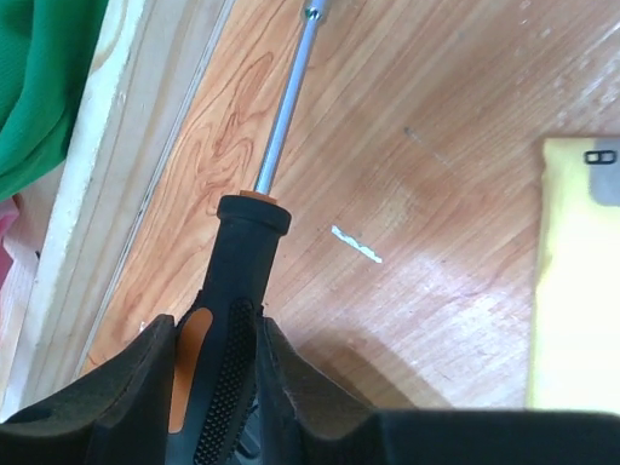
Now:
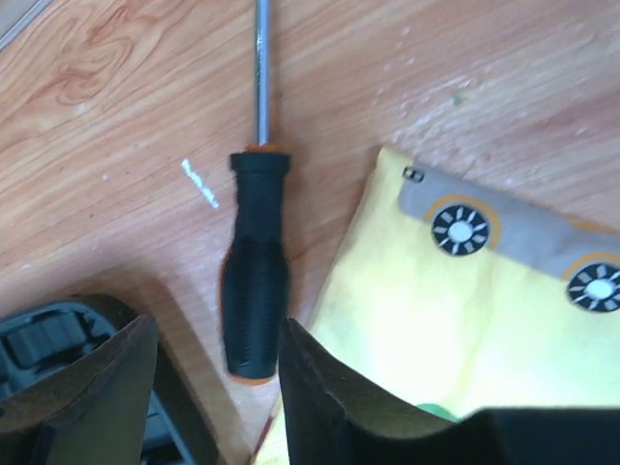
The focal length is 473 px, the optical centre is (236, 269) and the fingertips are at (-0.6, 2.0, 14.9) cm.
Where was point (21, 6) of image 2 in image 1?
[156, 151]
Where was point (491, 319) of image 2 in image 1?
out of view
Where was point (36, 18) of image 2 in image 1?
[171, 154]
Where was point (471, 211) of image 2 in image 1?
out of view
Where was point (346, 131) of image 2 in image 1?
[496, 136]
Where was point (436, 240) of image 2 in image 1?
out of view
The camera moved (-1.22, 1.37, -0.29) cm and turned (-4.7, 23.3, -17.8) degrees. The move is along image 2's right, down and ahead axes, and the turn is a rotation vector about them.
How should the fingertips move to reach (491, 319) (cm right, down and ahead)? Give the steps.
Match in image 1: out of view, so can't triangulate
Estimated depth ~ 17.2 cm
Right of the camera = (x - centre x) * depth / focal length = (491 - 236) * 17.2 / 473 = 9.3 cm
Down from the camera = (y - centre y) * depth / focal length = (319 - 269) * 17.2 / 473 = 1.8 cm
From the fingertips = (right, down, depth) - fingertips = (9.3, 1.8, 17.2) - (-0.6, 2.0, 14.9) = (9.9, -0.2, 2.3) cm
Would closing now pinch that exact spot? no
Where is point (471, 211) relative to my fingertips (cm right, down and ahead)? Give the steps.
Match in image 1: out of view, so can't triangulate
Estimated depth ~ 16.3 cm
Right of the camera = (x - centre x) * depth / focal length = (471 - 236) * 16.3 / 473 = 8.1 cm
Down from the camera = (y - centre y) * depth / focal length = (211 - 269) * 16.3 / 473 = -2.0 cm
From the fingertips = (right, down, depth) - fingertips = (8.1, -2.0, 16.3) - (-0.6, 2.0, 14.9) = (8.7, -4.0, 1.4) cm
Would closing now pinch that exact spot? no
